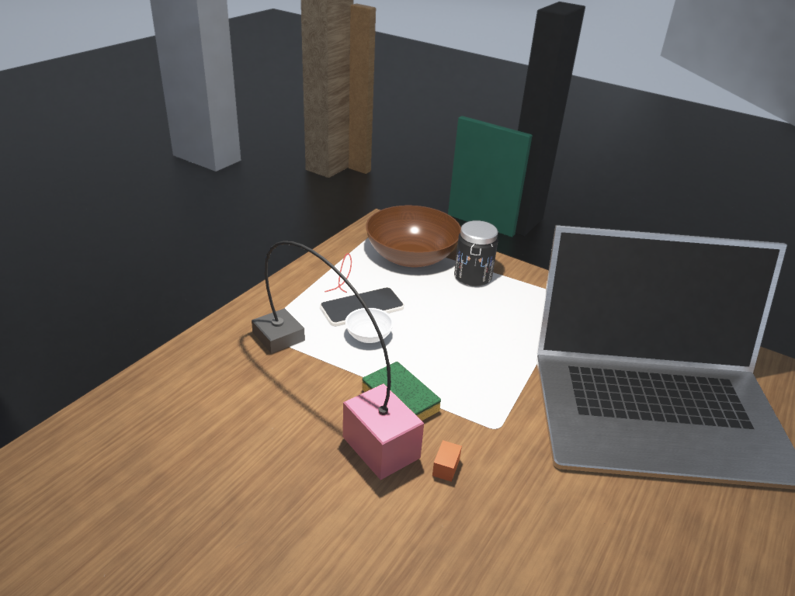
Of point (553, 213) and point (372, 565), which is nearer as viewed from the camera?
point (372, 565)

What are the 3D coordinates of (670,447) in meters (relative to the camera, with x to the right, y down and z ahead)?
(0.395, 0.216, 0.969)

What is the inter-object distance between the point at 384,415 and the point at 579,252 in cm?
41.7

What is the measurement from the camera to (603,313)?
1.097 m

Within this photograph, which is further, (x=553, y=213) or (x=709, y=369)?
(x=553, y=213)

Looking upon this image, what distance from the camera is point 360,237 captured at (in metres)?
1.439

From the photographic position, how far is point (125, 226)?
3.107 metres

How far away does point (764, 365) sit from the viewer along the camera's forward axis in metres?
1.154

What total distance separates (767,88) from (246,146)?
3.811 metres

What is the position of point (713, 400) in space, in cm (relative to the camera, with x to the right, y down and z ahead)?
(49.8, 16.2, 105.5)

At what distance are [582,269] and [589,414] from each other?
0.753ft

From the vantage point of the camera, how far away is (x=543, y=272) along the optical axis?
4.470ft

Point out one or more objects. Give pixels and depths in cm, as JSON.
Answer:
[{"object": "phone", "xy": [351, 303], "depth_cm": 122.3}, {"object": "bowl", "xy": [364, 326], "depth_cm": 117.6}]

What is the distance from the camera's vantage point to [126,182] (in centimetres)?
347.5

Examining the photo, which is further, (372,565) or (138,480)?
(138,480)

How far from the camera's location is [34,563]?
78.4 centimetres

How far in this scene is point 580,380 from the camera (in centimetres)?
107.6

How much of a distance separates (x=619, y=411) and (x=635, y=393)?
2.23 inches
